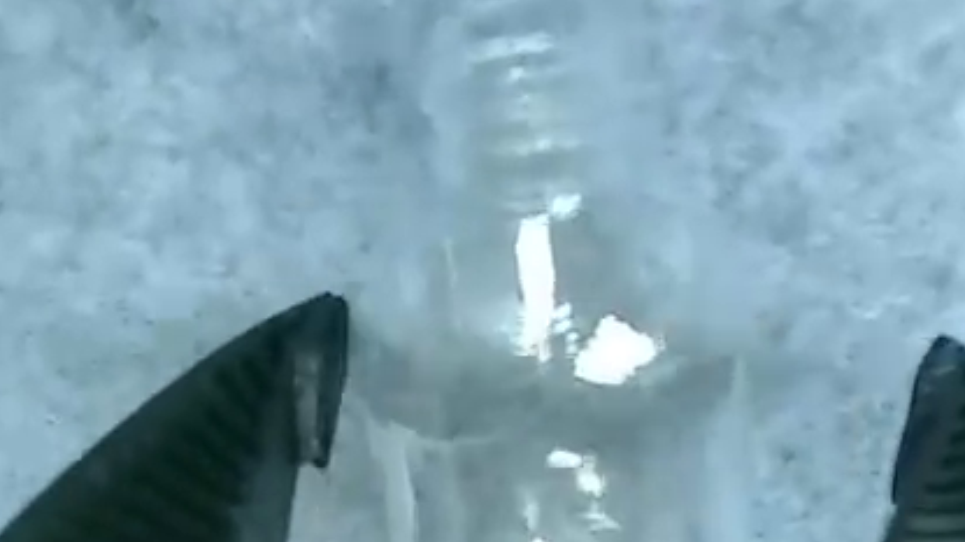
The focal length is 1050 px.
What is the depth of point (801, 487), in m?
0.144
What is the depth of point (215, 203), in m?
0.134
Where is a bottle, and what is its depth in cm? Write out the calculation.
Pixel: (559, 424)
Edge pixels: (373, 339), (689, 322)
Apparent size = sqrt((689 - 373)**2 + (339 - 322)**2) = 316 px
Actual size ~ 4.2 cm
Depth = focal length * actual size / apparent size = 1050 * 4.2 / 316 = 14.0 cm
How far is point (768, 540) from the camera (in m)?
0.149
